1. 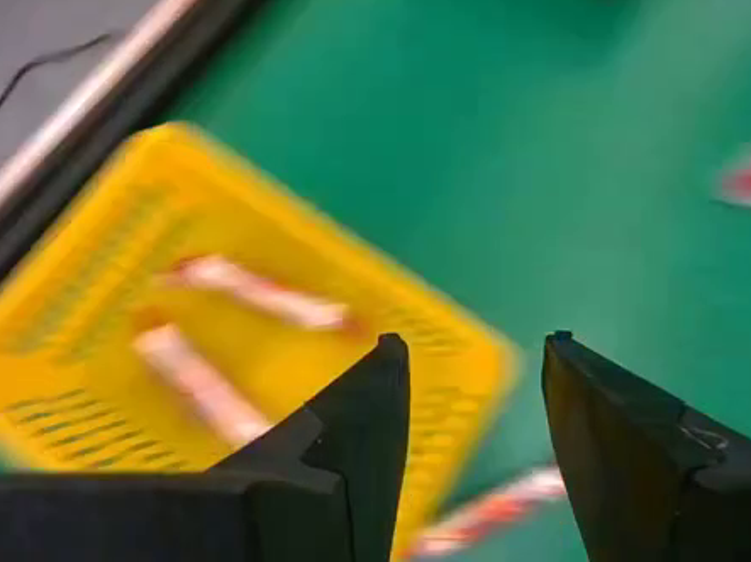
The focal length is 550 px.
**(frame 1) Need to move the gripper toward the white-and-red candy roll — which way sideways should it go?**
left

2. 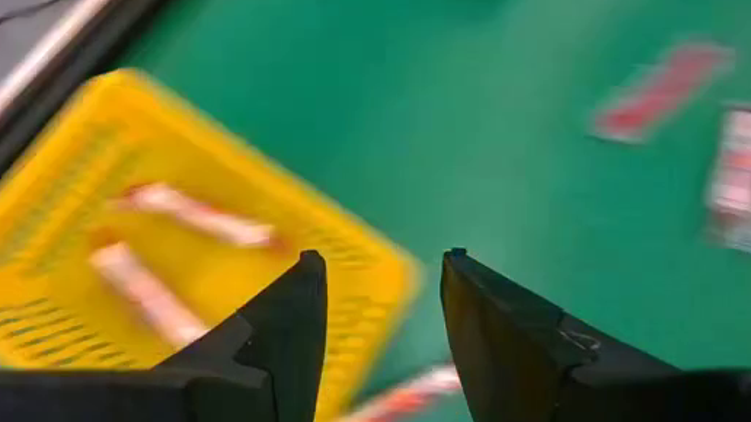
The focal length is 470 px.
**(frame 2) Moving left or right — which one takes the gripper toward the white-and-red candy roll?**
left

